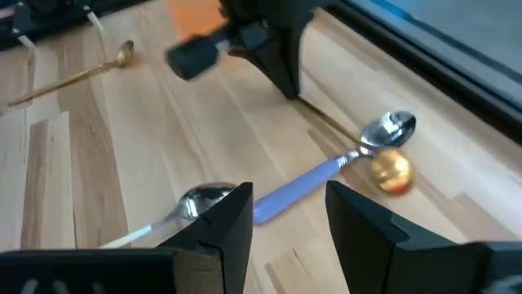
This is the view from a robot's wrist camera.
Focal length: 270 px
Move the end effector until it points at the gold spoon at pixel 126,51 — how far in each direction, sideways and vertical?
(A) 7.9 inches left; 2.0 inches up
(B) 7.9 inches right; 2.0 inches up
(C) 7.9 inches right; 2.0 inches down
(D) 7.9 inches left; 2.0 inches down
(A)
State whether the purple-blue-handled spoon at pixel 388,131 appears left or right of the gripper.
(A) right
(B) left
(A)
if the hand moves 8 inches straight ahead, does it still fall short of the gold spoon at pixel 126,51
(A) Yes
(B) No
(A)
